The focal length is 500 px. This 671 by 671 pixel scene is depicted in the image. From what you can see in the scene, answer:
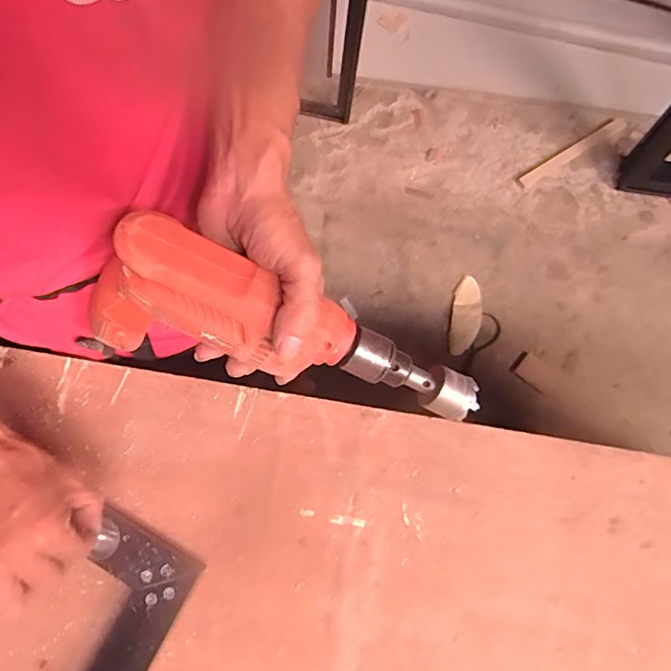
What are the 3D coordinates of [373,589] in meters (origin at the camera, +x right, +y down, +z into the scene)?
(0.032, 0.236, 0.477)

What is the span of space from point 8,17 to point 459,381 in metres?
0.328

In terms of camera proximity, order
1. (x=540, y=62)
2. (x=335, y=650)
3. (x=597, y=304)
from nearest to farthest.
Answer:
(x=335, y=650) → (x=597, y=304) → (x=540, y=62)

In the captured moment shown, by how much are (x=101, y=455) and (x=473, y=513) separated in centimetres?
37.0

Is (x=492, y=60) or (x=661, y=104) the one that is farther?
(x=492, y=60)

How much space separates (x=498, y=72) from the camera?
1.699 meters

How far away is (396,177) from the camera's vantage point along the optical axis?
1.537 metres

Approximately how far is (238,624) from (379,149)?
133.1 centimetres

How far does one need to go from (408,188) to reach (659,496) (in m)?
1.175

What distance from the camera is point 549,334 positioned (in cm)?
140.9

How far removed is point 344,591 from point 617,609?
24.1 cm

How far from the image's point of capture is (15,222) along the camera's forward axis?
0.297 m

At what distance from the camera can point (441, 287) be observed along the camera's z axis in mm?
1430

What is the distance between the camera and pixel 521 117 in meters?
1.575

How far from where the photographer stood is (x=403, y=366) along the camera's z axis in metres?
0.360

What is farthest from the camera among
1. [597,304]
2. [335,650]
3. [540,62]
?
[540,62]

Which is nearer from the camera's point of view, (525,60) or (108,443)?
(108,443)

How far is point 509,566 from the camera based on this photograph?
49.1cm

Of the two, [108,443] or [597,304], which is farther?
[597,304]

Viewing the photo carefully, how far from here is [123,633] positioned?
43.8 cm

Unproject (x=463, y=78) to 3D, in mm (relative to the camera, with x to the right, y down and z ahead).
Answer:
(405, -841, 1691)

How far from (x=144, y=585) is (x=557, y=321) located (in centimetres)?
124.9

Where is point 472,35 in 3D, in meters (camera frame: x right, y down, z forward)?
(0.435, -0.981, 1.692)
